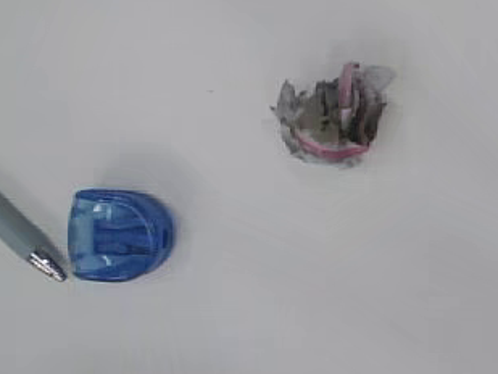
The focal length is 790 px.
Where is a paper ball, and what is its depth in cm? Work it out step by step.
Pixel: (334, 115)
Endpoints: (276, 104), (380, 118)
Size in pixels = √((380 − 276)² + (118 − 104)²) = 105 px
Actual size ≈ 3.9 cm
Distance from the camera = focal length × actual size / size in pixels = 790 × 3.9 / 105 = 29.3 cm
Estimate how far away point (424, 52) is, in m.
0.304
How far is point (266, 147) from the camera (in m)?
0.317
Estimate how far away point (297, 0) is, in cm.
30.9
